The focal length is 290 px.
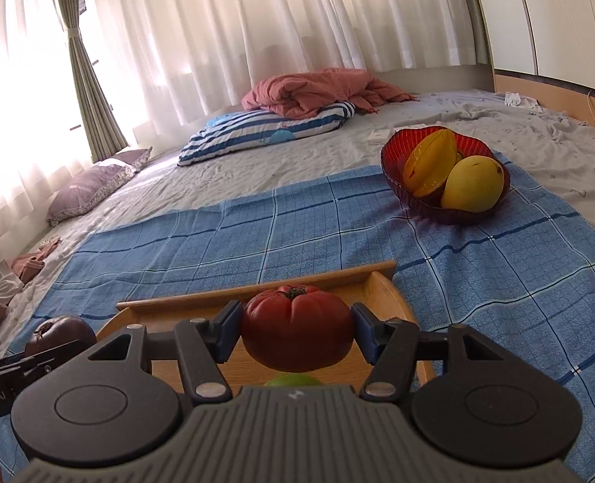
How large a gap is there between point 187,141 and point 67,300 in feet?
4.396

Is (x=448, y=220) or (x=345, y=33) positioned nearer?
(x=448, y=220)

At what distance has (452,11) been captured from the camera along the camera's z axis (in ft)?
3.487

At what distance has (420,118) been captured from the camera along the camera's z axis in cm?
82.5

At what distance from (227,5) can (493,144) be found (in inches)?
56.63

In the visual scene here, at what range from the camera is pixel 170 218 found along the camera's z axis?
0.593 meters

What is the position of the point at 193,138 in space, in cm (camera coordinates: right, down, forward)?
(-44.7, -44.0, 114.2)

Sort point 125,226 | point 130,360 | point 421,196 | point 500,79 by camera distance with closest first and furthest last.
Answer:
point 130,360
point 421,196
point 125,226
point 500,79

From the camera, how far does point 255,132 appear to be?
1.008 metres

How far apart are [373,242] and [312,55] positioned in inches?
54.26

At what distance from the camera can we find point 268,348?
0.114 m

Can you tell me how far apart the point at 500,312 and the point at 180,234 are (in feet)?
1.759

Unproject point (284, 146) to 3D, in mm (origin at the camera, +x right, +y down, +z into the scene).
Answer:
(-43, -324, 955)

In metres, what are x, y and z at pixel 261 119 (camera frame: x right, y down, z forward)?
(-0.136, -0.460, 1.029)

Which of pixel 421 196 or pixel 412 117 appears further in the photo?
pixel 412 117

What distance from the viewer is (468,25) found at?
1.088 metres

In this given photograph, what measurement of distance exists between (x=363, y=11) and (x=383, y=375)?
1.670 m

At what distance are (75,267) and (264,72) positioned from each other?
131.2 centimetres

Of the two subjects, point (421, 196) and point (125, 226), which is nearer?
point (421, 196)

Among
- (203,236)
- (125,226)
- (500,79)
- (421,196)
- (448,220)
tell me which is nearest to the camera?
(448,220)

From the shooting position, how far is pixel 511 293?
245mm

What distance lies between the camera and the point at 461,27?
110.3cm

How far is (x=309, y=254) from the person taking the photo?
1.307 ft
